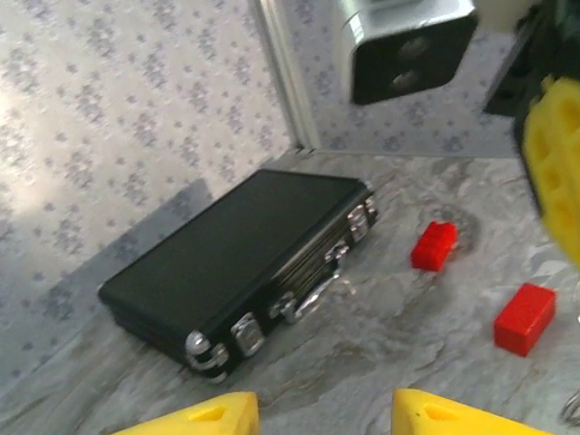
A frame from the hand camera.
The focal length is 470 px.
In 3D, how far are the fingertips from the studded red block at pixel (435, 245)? The fingertips are 44.8cm from the studded red block at pixel (435, 245).
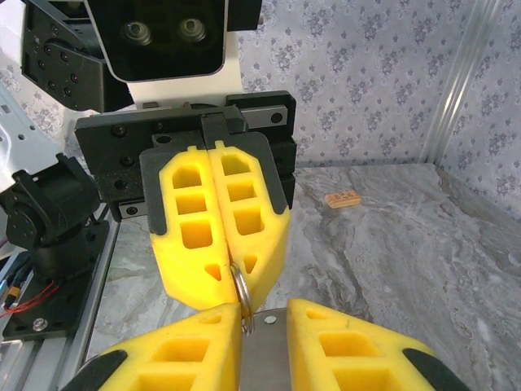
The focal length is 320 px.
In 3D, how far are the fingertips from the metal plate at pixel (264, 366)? The fingertips are 26.3cm from the metal plate at pixel (264, 366).
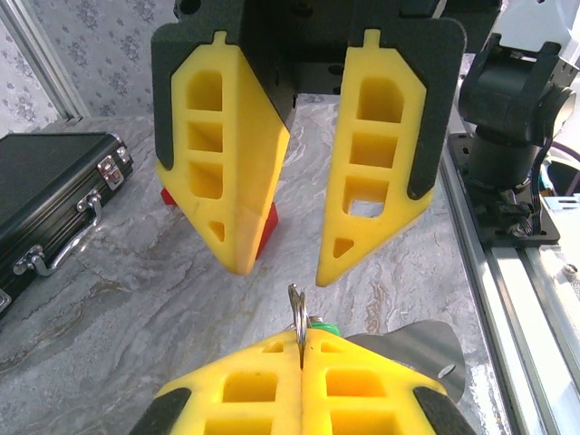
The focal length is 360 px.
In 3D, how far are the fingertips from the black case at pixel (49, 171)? The fingertips are 44.6cm from the black case at pixel (49, 171).
